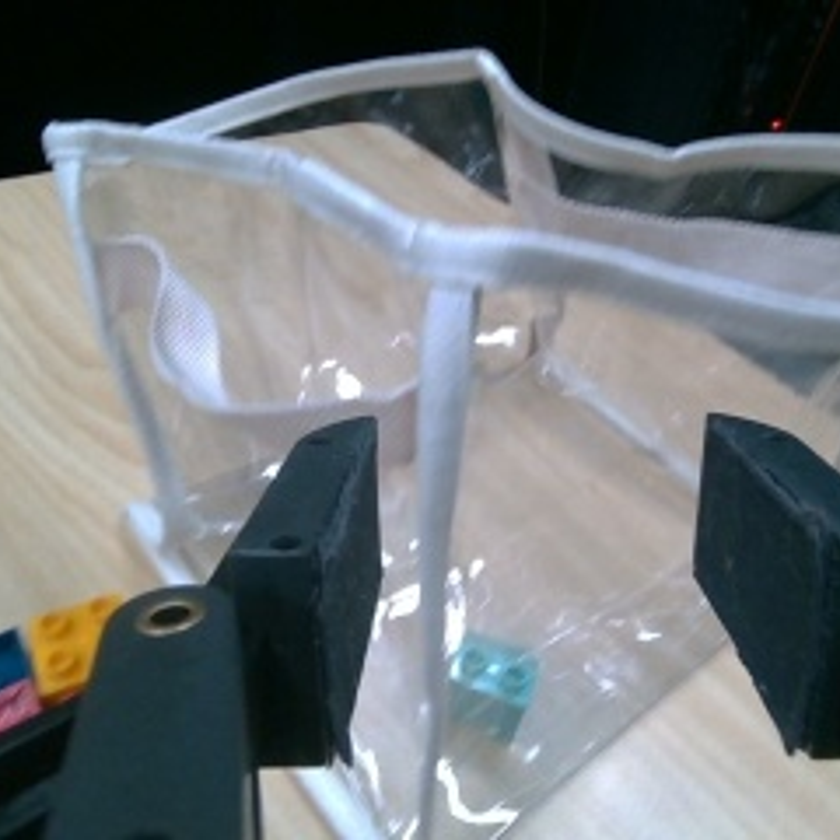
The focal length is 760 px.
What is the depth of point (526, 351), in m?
0.454
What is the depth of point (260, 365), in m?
0.257
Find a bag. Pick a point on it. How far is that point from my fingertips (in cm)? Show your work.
Where the fingertips would meet: at (538, 478), depth ≈ 11.2 cm
Bag: at (379, 246), depth ≈ 15.8 cm
Forward = object depth - fingertip depth = 15.8 - 11.2 = 4.6 cm
Right of the fingertips ≈ -2.9 cm
Down from the fingertips ≈ -4.5 cm
Straight-line distance = √(forward² + right² + down²) = √(4.6² + (-2.9)² + (-4.5)²) = 7.1 cm
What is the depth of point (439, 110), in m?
0.313
